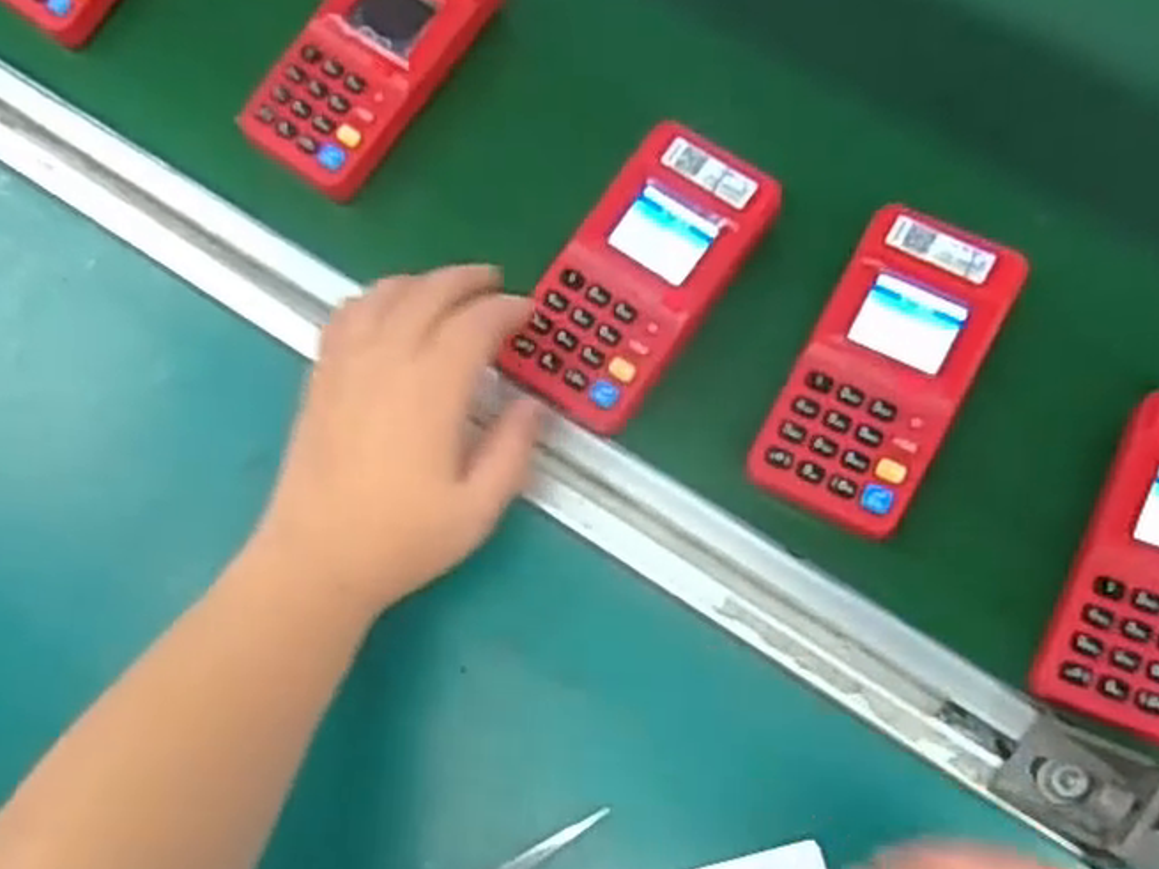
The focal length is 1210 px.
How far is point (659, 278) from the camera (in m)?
0.481
